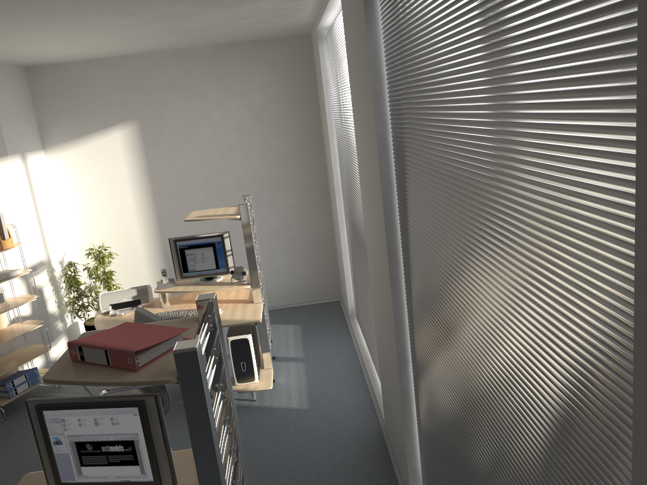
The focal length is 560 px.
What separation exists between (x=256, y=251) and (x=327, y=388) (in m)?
1.34

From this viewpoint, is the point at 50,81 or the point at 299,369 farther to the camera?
the point at 50,81

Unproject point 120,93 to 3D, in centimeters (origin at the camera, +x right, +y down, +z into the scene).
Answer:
(-215, -158, 594)

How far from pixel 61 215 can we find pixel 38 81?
142 centimetres

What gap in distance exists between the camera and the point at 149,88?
5947 millimetres

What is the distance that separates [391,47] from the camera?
7.83ft

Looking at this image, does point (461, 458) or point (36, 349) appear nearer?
point (461, 458)

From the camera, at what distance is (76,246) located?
20.6ft

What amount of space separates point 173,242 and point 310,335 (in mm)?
1767

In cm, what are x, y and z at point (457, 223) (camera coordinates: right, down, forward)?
(42, -6, 177)

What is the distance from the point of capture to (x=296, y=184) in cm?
629

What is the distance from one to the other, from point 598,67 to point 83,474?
2.14 m

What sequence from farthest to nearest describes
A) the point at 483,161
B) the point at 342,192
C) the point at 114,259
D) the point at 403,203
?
the point at 114,259 > the point at 342,192 > the point at 403,203 > the point at 483,161

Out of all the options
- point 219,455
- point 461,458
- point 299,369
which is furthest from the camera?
point 299,369

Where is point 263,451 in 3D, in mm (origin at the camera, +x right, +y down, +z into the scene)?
(-413, 1429, 3835)

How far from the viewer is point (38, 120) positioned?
594cm

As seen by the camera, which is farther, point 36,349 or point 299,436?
point 36,349

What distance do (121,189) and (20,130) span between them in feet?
3.69

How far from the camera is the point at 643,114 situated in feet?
2.24

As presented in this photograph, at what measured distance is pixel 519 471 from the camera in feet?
4.93

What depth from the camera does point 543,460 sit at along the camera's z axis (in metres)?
1.33

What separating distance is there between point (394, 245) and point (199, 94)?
3955mm

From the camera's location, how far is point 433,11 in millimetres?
1718
